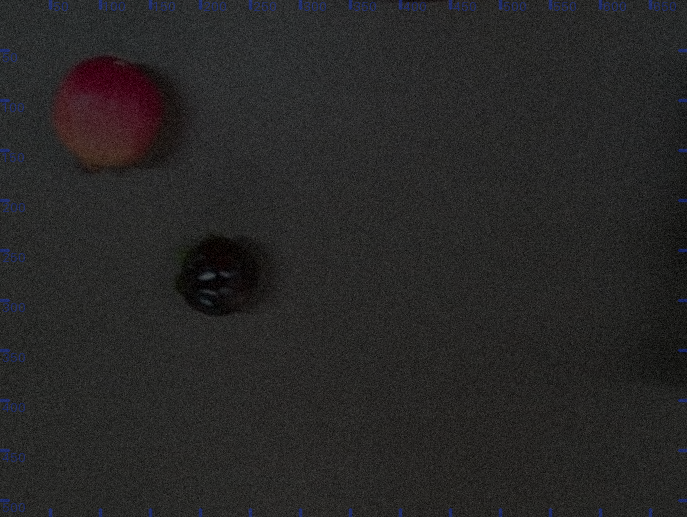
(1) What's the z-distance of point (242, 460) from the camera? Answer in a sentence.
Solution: The distance from the camera to point (242, 460) comes out to 25.6 inches.
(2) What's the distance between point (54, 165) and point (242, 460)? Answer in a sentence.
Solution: The distance of point (54, 165) from point (242, 460) is about 11.3 inches.
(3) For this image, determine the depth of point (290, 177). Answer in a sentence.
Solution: Point (290, 177) lies at roughly 23.8 inches from the camera.
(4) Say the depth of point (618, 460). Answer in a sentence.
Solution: Relative to the camera, point (618, 460) sits at a depth of 23.9 inches.
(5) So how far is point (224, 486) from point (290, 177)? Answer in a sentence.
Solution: The Euclidean distance from point (224, 486) to point (290, 177) measures 10.6 inches.
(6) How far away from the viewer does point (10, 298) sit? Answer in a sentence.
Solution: The distance from the camera to point (10, 298) comes out to 25.8 inches.
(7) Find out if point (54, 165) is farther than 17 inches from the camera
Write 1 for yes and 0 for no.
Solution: 1
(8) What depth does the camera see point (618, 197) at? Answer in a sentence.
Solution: The picture puts point (618, 197) at a depth of 22.6 inches.
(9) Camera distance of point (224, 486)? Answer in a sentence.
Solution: The z-distance from the camera to point (224, 486) is 25.9 inches.
